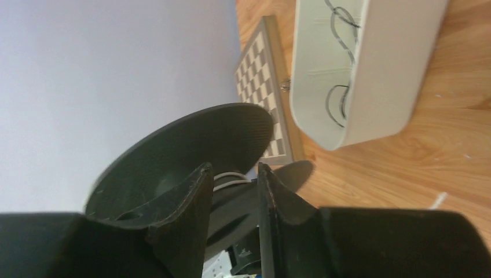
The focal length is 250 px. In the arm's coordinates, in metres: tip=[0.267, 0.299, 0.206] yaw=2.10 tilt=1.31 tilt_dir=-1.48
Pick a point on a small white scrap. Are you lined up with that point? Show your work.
Small white scrap: at (444, 194)
Spot straight below the gripper: (467, 128)
Error right in the picture ≈ 0.003 m
Error up in the picture ≈ -0.063 m
Picture right, in the arm's axes = (cos(yaw), sin(yaw)) = (cos(2.10), sin(2.10)) = (-0.505, 0.863)
Picture up, in the arm's axes = (-sin(yaw), cos(yaw)) = (-0.863, -0.505)
Move = error right · picture right + error up · picture up = 0.003 · (-0.505, 0.863) + (-0.063) · (-0.863, -0.505) = (0.053, 0.034) m
Target = tip + move = (0.267, 0.299) + (0.053, 0.034) = (0.320, 0.333) m
Length of the move = √(0.053² + 0.034²) = 0.063 m
Lined up (within 0.02 m)? 0.063 ≥ 0.02, so no
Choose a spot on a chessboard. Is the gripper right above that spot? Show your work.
Chessboard: at (261, 66)
Spot straight below the gripper: (467, 128)
Error right in the picture ≈ -0.380 m
Error up in the picture ≈ -0.016 m (as if seen from straight overhead; perspective puts the point's pixel above the landing spot)
Picture right, in the arm's axes = (cos(yaw), sin(yaw)) = (cos(2.10), sin(2.10)) = (-0.505, 0.863)
Picture up, in the arm's axes = (-sin(yaw), cos(yaw)) = (-0.863, -0.505)
Move = error right · picture right + error up · picture up = -0.380 · (-0.505, 0.863) + (-0.016) · (-0.863, -0.505) = (0.206, -0.320) m
Target = tip + move = (0.267, 0.299) + (0.206, -0.320) = (0.473, -0.021) m
Length of the move = √(0.206² + (-0.320)²) = 0.381 m
Lined up (within 0.02 m)? 0.381 ≥ 0.02, so no
